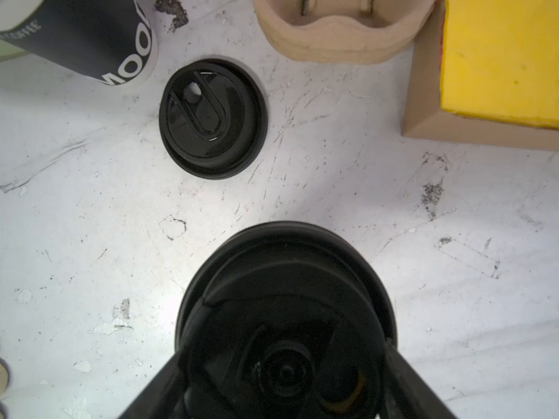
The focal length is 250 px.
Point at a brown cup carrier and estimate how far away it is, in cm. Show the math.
Pixel: (327, 31)
Endpoints: (263, 32), (417, 32)
Span in pixels = 417 - 263 = 154 px
Real span ≈ 8.7 cm
Distance from the camera = focal length * real span / span in pixels = 250 * 8.7 / 154 = 14.1 cm
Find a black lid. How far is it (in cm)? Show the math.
Pixel: (214, 107)
Endpoints: (159, 119), (267, 119)
Span in pixels = 267 - 159 = 108 px
Real span ≈ 8.3 cm
Distance from the camera = focal length * real span / span in pixels = 250 * 8.3 / 108 = 19.2 cm
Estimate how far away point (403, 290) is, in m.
0.20
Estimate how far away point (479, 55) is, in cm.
14.4
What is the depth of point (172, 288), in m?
0.22
